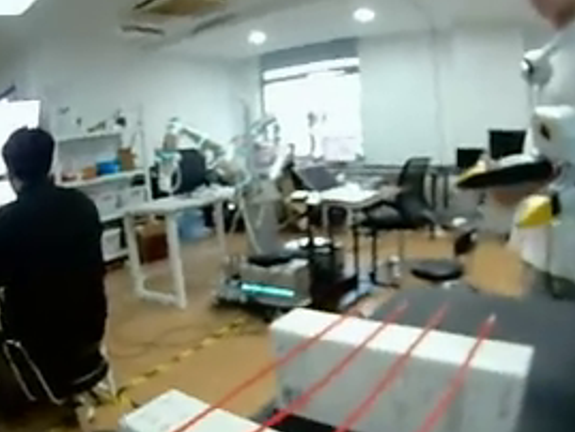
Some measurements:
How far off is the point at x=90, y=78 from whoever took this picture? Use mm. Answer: 4401 mm
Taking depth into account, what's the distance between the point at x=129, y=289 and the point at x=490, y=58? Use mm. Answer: 4281 mm
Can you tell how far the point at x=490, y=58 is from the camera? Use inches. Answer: 171.1 in
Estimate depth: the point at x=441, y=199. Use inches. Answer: 190.6 in
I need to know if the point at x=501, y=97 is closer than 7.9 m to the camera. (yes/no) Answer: Yes
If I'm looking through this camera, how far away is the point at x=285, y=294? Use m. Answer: 2.799 m
